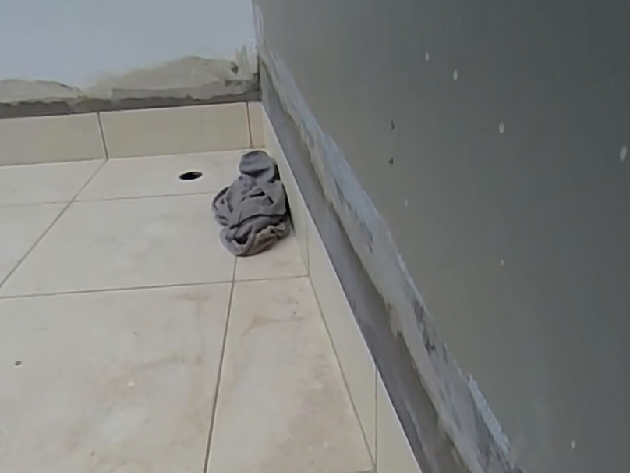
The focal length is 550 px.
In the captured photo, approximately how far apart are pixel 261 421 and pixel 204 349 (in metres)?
0.158

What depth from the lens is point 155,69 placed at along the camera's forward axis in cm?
133.9

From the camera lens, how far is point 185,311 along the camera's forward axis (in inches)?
32.94

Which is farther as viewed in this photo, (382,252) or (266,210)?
(266,210)

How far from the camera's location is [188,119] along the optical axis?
57.12 inches

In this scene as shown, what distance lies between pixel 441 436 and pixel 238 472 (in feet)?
0.976

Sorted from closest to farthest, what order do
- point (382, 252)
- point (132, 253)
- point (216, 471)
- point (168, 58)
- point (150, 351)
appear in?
point (382, 252), point (216, 471), point (150, 351), point (132, 253), point (168, 58)

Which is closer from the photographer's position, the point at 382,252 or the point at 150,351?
the point at 382,252

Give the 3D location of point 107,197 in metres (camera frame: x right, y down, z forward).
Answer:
(-0.477, -0.089, 1.264)

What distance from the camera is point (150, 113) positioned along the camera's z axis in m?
1.437

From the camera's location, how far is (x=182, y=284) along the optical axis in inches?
35.65

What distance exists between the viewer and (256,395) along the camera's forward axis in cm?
66.9

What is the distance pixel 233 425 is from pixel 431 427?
32.2cm

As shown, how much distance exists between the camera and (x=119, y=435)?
618 millimetres

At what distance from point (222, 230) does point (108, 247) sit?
0.718 feet

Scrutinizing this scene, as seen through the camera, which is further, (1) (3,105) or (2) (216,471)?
(1) (3,105)

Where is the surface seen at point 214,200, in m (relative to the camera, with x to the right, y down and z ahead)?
(-0.211, -0.076, 1.149)

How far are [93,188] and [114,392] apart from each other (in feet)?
2.479

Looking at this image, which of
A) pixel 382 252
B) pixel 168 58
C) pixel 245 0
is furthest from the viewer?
pixel 168 58

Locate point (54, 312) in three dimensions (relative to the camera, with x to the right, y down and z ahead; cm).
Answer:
(-40.2, 11.8, 85.2)

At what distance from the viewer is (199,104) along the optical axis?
56.40 inches

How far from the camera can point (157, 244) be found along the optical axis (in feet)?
3.380

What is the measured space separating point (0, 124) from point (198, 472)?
122.3cm
